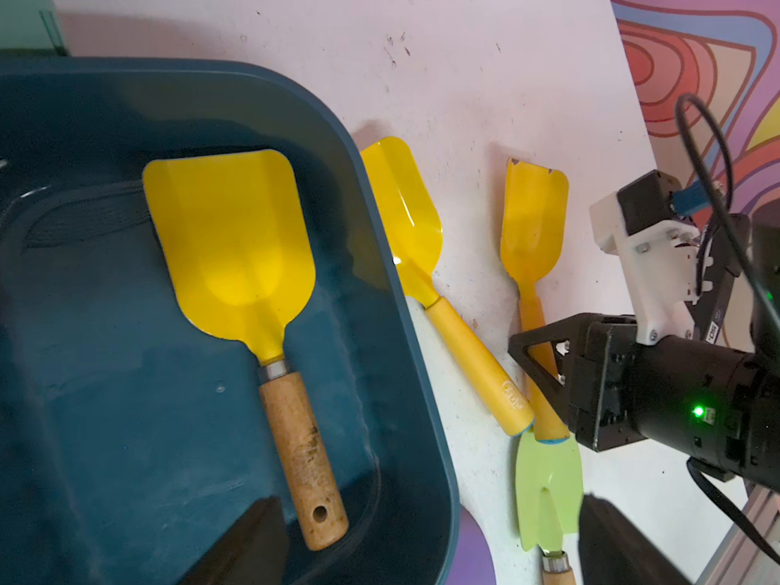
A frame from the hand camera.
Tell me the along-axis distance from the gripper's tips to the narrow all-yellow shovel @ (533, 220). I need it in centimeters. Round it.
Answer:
25 cm
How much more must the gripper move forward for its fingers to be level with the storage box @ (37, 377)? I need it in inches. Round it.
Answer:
3 in
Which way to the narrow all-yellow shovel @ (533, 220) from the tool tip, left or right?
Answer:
right
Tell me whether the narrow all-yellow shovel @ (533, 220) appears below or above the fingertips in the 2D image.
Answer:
above
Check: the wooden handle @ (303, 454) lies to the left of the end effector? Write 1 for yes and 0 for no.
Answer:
1
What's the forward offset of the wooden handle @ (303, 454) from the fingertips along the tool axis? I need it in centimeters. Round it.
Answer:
8 cm
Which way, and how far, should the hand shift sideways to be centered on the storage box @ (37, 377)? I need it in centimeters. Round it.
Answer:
left 17 cm
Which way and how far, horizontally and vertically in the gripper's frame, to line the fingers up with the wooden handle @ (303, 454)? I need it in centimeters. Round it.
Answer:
left 6 cm / down 7 cm
